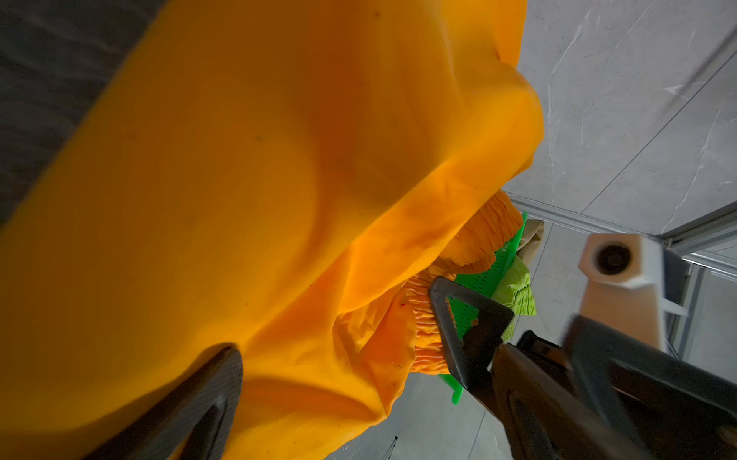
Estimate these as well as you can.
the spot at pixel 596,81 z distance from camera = 37 centimeters
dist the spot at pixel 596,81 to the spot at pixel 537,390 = 47 centimeters
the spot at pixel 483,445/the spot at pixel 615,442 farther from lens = the spot at pixel 483,445
